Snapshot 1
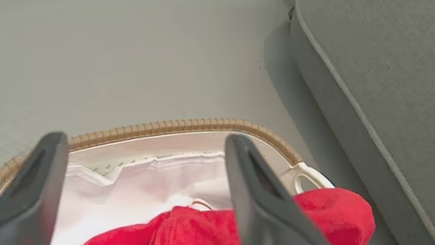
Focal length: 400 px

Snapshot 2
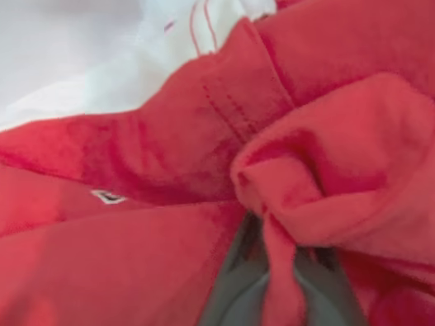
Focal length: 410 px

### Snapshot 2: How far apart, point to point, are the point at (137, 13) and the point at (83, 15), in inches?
~0.9 inches

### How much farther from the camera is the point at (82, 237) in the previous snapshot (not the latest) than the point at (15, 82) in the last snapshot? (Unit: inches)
8.7 inches

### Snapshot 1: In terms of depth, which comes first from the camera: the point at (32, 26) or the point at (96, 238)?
the point at (96, 238)

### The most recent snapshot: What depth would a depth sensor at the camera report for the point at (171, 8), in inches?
~6.4 inches

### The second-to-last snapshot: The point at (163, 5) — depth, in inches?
~26.0 inches

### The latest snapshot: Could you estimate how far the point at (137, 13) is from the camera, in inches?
~6.3 inches

